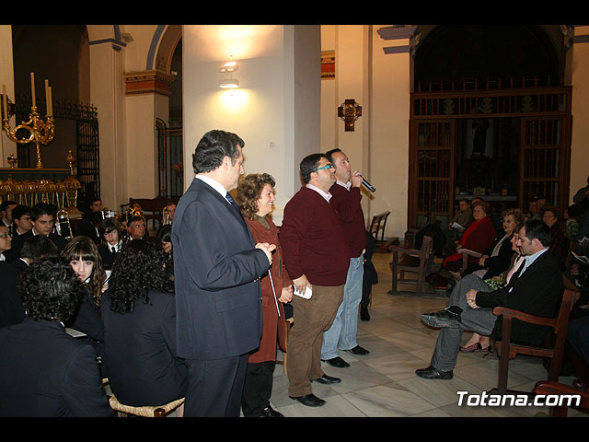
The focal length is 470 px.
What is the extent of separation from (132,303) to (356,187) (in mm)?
2229

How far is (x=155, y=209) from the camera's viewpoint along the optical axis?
448 inches

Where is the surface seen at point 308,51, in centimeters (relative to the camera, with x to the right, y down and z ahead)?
(18, -217, 605)

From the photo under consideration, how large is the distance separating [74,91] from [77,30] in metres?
1.76

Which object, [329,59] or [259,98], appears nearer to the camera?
[259,98]

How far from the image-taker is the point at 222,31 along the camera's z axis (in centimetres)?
599

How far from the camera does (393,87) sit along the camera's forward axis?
10078 millimetres

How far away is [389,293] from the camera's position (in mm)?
6246

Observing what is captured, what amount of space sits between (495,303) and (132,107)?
10694mm

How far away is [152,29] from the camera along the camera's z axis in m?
11.5

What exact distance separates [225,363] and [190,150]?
15.1 feet

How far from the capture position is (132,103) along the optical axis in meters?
11.8

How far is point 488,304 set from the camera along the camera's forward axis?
3.32 meters

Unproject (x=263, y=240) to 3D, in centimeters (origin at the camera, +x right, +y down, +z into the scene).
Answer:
(-19, 12, 296)

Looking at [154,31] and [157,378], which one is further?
[154,31]

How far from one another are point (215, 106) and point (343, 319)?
340 cm

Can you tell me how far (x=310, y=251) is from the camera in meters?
3.17

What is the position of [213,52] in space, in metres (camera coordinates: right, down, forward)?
(-1.05, -2.16, 6.07)

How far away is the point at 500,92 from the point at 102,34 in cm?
921

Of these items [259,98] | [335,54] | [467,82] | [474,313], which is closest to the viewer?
[474,313]

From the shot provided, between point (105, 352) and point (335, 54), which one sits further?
point (335, 54)

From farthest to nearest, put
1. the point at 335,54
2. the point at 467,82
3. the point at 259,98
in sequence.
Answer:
the point at 467,82
the point at 335,54
the point at 259,98

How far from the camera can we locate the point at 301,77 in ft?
19.2
